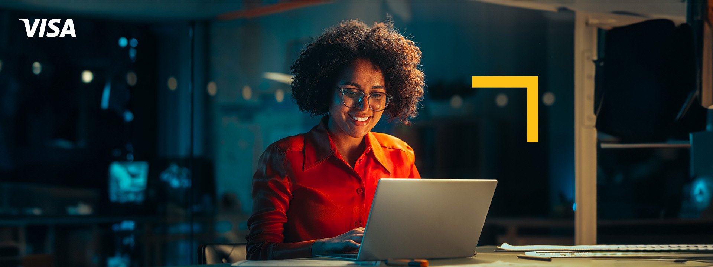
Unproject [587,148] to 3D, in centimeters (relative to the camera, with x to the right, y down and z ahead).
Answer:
(124, 8, 329)

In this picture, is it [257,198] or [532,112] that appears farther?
[532,112]

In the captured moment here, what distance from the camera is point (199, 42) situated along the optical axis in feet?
10.8

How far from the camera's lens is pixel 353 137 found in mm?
2510

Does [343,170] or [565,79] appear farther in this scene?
[565,79]

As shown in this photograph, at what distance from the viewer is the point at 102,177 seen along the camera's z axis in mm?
3281

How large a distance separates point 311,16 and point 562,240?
1.81 meters

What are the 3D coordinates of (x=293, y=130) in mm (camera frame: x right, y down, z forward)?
(-314, -14, 3059)

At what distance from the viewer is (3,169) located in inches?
126

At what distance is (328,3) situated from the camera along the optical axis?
10.3 ft

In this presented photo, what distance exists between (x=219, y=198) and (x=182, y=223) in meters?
0.24

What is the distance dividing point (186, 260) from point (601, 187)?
2282 mm

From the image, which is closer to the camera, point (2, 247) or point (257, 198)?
point (257, 198)

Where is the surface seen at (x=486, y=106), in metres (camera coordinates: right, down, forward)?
(0.69, -0.15, 3.24)

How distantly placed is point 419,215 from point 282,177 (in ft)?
2.72

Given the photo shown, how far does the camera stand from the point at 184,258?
330cm

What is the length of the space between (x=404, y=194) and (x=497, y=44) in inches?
73.5

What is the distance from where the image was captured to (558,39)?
329 cm

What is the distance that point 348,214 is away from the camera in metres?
2.37

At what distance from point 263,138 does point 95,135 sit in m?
0.92

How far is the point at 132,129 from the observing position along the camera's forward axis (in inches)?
130
